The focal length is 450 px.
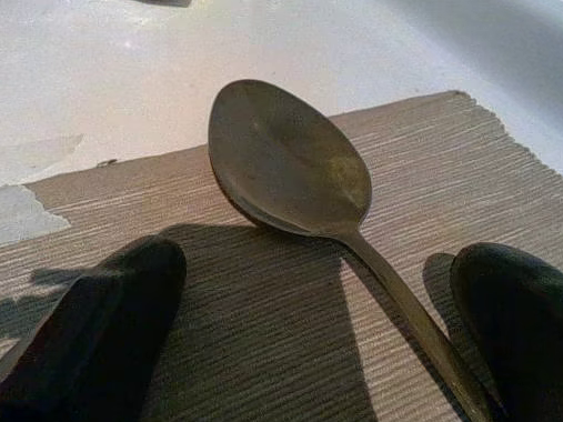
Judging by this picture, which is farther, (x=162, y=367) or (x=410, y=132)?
(x=410, y=132)

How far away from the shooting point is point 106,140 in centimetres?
14.2

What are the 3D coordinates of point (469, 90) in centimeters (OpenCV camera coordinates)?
(6.9, -4.4, 16.5)

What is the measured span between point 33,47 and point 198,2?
0.076 meters

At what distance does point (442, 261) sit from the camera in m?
0.112

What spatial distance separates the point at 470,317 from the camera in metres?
0.093

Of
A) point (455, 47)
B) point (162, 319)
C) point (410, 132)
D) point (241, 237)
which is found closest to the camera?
point (162, 319)

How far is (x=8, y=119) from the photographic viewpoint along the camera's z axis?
5.88 inches

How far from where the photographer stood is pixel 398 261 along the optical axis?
111 millimetres

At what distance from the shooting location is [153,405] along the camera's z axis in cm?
8.7

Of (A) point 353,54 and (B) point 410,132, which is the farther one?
(A) point 353,54

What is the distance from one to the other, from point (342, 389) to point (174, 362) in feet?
0.114

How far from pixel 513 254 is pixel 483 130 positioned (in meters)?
0.075

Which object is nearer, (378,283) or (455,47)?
(378,283)

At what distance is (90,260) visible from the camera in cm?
11.0

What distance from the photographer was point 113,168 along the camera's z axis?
133 mm

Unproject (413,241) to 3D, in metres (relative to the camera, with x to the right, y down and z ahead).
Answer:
(0.034, 0.008, 0.116)

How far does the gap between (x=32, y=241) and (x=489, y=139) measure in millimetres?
137

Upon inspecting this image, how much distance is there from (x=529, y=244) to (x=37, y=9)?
0.222 m

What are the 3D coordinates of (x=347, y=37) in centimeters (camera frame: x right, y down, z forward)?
(2.8, -7.4, 19.4)

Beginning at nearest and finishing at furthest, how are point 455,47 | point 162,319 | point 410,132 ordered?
point 162,319, point 410,132, point 455,47

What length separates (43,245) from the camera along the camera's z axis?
113 mm
